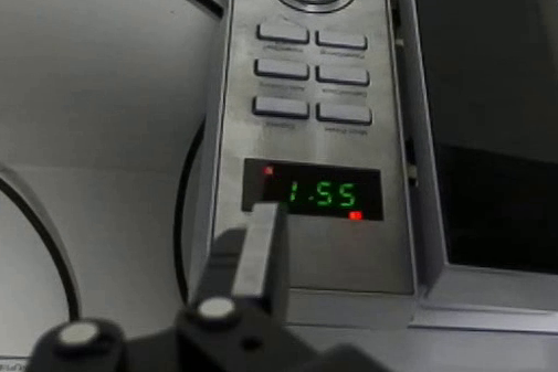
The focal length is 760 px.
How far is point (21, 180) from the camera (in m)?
0.62
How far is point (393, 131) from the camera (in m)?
0.32
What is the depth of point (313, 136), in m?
0.31
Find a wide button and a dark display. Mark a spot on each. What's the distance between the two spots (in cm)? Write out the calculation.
Wide button: at (281, 108), depth ~ 31.5 cm
Dark display: at (325, 191), depth ~ 29.6 cm
Offset across the image ~ 3.8 cm
Depth offset = 31.5 - 29.6 = 1.9 cm
Distance = sqrt(offset across the image**2 + depth offset**2) = sqrt(3.8**2 + 1.9**2) = 4.2 cm
